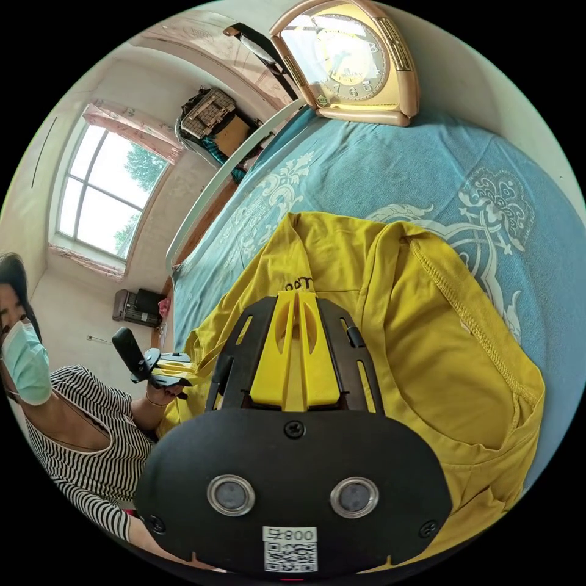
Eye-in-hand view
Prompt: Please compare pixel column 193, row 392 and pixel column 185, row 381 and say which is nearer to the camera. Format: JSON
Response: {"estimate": "pixel column 185, row 381"}

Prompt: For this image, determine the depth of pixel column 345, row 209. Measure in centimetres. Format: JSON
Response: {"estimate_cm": 23.7}

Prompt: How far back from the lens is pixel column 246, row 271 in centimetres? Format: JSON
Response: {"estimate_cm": 30.4}

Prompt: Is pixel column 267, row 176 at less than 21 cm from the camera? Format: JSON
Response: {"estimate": false}

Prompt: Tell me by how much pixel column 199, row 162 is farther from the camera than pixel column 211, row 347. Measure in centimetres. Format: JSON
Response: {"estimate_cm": 150.1}

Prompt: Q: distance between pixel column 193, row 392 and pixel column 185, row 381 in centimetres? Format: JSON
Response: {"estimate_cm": 13.8}

